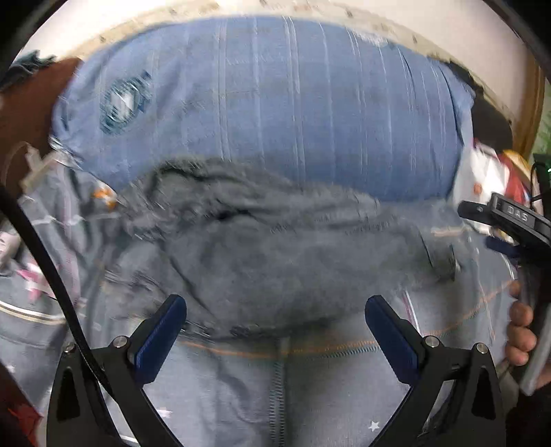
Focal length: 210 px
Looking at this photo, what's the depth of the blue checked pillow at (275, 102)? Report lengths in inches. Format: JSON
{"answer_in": 14.1}

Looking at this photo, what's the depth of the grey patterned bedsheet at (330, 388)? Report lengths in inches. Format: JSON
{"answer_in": 7.4}

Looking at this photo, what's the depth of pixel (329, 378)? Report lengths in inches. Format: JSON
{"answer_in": 7.8}

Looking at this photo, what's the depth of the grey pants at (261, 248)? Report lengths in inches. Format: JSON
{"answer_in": 13.2}

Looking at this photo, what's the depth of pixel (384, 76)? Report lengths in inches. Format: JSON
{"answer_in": 13.4}

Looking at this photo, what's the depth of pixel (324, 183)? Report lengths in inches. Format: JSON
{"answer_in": 17.9}

